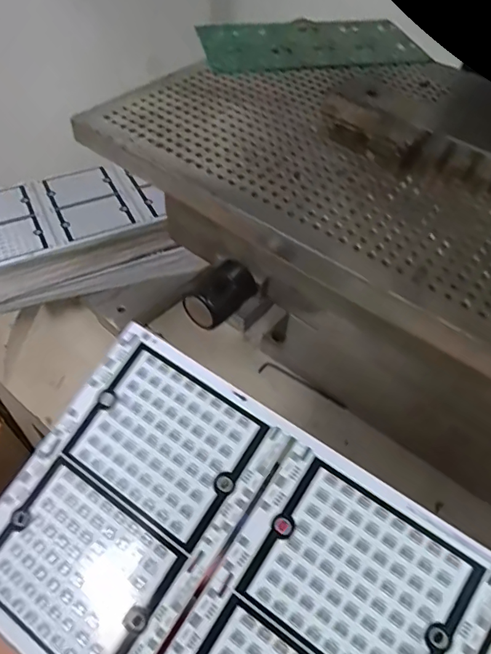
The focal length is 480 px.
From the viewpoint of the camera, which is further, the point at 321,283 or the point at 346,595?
the point at 321,283

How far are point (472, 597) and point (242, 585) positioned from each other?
0.073m

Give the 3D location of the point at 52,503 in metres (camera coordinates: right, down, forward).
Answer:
(-0.072, 0.066, 0.178)

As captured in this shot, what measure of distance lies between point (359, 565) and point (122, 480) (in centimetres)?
8.8

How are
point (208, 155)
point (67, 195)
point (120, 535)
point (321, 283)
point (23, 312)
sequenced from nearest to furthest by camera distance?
point (120, 535) → point (321, 283) → point (208, 155) → point (67, 195) → point (23, 312)

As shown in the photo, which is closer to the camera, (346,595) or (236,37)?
(346,595)

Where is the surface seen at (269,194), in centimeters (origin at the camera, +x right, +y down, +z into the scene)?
(1.6, -9.0, 32.4)

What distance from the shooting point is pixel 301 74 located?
44.5 centimetres

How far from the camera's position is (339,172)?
346 millimetres

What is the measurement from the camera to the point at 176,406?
0.182m

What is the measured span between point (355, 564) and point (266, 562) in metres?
0.029

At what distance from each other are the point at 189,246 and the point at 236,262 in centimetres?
4.7

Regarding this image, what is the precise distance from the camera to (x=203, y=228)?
343 mm

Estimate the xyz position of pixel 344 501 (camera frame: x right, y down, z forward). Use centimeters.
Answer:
(3.4, 6.0, 16.3)

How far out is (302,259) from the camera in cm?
30.0

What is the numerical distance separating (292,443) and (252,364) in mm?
290

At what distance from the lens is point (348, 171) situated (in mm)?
347

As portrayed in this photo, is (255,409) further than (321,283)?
No

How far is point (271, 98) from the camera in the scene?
412 mm

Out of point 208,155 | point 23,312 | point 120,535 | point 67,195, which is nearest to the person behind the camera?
point 120,535

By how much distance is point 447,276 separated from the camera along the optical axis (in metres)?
0.279

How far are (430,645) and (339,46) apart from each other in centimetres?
52.3

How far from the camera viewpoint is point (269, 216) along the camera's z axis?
31.0 centimetres
